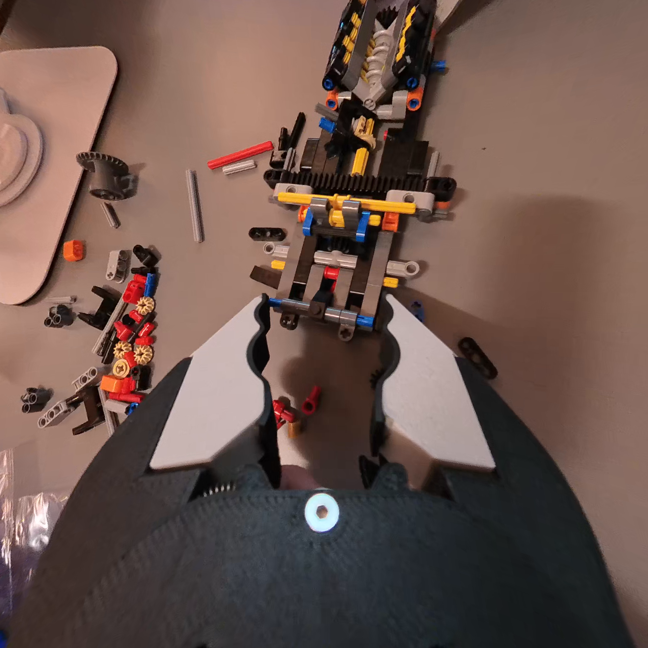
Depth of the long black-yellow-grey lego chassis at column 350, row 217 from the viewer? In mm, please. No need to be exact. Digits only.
131
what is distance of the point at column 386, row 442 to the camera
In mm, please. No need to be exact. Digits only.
71
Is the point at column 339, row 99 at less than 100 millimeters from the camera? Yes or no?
No.
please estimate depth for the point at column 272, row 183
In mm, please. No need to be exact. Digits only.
160
